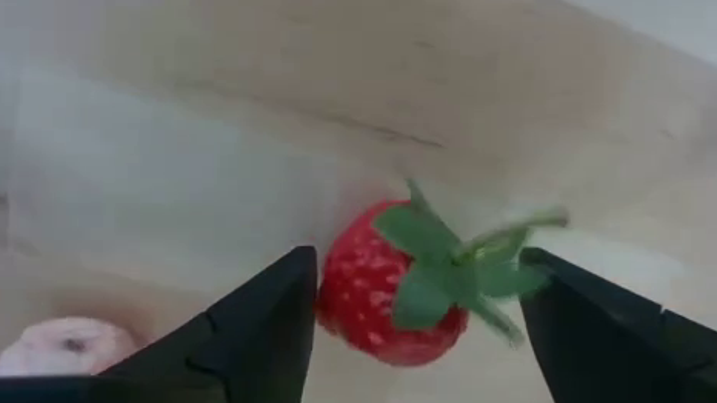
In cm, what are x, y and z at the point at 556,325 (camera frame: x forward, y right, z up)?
(8.9, 3.6, -2.2)

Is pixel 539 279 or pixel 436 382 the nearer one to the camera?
pixel 539 279

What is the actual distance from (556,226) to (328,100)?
0.06m

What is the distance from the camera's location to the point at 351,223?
0.11m

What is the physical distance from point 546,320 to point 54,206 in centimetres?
10.2

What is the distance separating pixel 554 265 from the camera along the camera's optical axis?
0.09m

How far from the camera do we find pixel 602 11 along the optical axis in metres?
0.09

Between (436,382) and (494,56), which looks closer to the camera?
(494,56)

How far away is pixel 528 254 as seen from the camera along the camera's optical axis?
0.339 feet

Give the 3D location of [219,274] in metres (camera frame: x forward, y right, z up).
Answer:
(0.117, -0.032, -0.017)

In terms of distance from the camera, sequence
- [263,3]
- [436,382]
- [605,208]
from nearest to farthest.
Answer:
[263,3]
[605,208]
[436,382]

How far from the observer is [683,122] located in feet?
0.33

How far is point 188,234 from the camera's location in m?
0.11

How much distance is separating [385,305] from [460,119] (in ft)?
0.13

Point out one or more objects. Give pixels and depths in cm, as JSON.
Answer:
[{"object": "green leafy cap", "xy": [426, 289], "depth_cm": 9.1}]

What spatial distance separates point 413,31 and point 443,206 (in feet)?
0.12

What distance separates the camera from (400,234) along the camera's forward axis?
0.10 meters

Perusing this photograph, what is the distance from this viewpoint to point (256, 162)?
10.3cm
